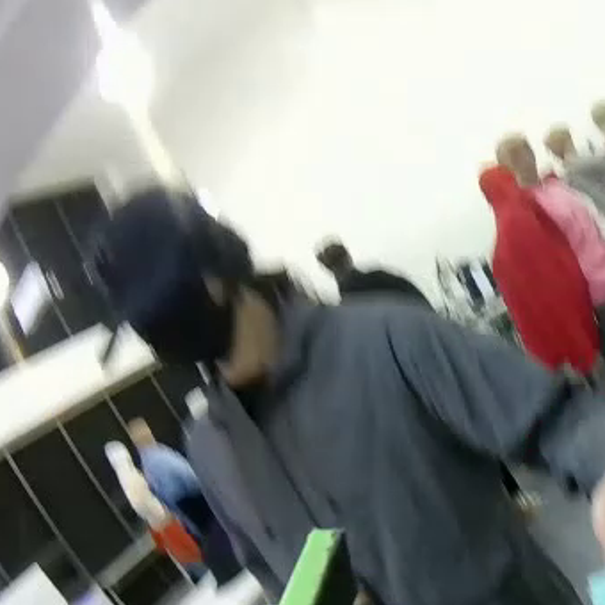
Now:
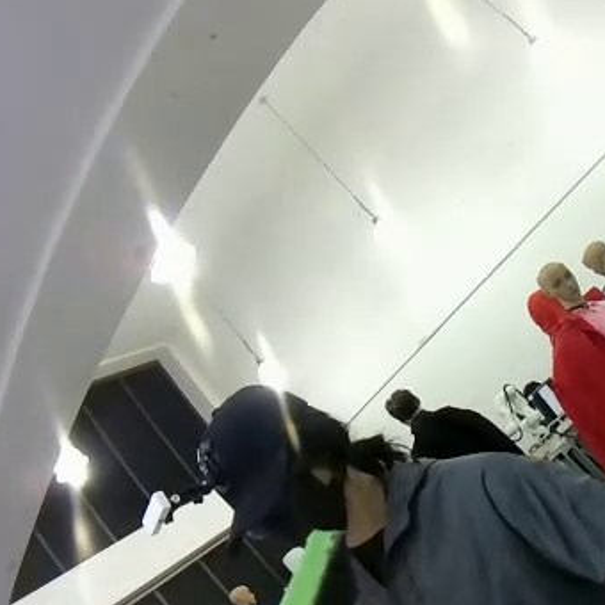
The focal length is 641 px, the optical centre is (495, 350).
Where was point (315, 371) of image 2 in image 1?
[250, 213]
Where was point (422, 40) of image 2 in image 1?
out of view
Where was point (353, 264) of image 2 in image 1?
[307, 110]
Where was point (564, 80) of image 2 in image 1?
out of view
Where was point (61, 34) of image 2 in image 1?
out of view
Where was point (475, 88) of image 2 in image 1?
out of view
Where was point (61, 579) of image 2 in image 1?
out of view
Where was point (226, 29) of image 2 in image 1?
out of view
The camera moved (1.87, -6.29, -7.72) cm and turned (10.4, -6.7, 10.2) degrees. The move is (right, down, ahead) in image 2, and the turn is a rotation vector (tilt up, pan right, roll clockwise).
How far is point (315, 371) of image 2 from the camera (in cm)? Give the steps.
Match in image 1: (250, 213)
Lens distortion: too large to triangulate
Estimated depth ≈ 628.3 cm
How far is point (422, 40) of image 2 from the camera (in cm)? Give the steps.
Match in image 1: out of view, so can't triangulate
Estimated depth ≈ 518.0 cm
